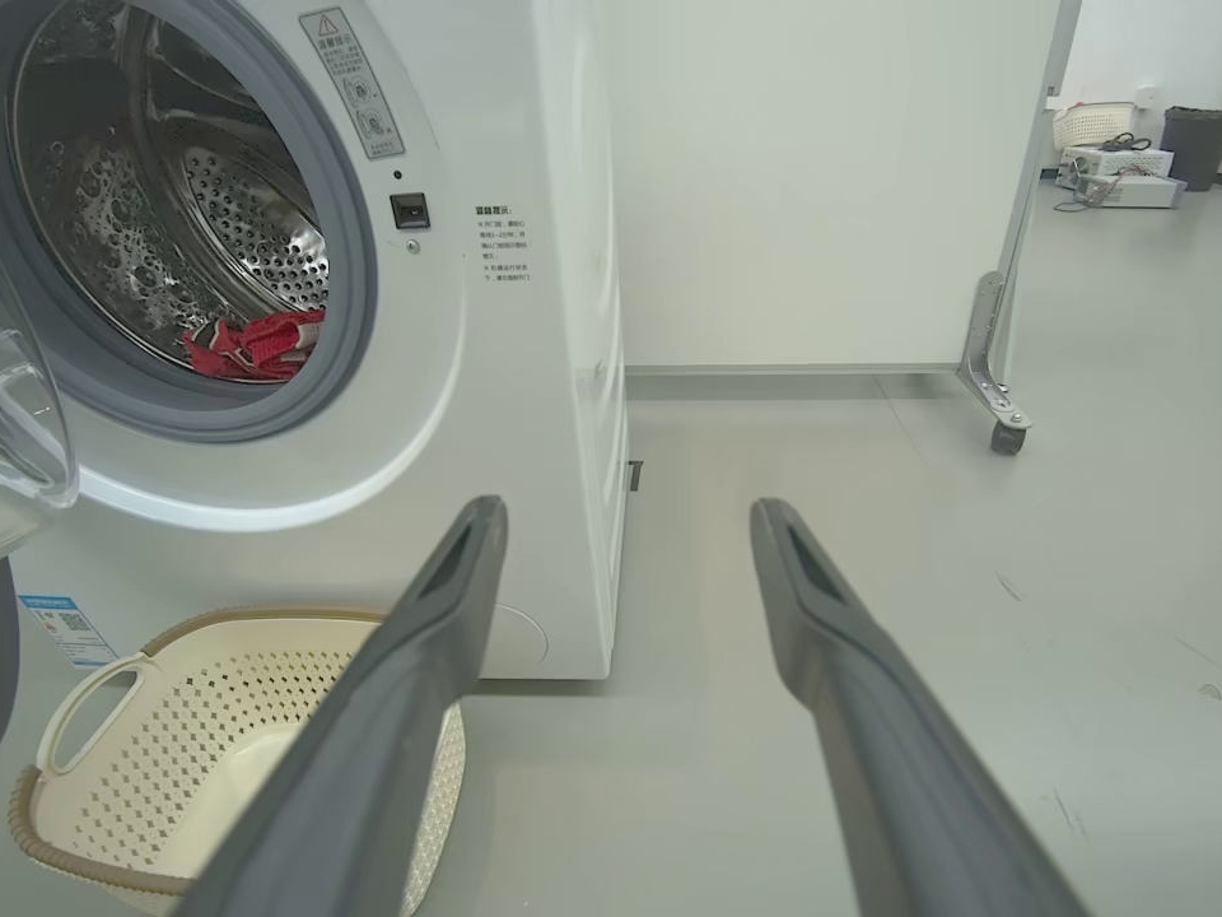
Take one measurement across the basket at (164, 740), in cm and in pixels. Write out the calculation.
Real span ~ 23.3 cm
Edges: (67, 875), (260, 609)
Apparent span = sqrt((260 - 67)**2 + (875 - 609)**2) = 329 px
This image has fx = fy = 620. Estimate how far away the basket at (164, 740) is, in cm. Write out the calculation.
Distance from the camera = focal length * real span / apparent span = 620 * 23.3 / 329 = 43.9 cm
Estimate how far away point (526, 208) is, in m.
0.367
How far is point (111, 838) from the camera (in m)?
0.465
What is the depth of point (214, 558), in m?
0.547
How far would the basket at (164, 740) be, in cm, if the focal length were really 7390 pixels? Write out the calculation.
Distance from the camera = focal length * real span / apparent span = 7390 * 23.3 / 329 = 523.4 cm
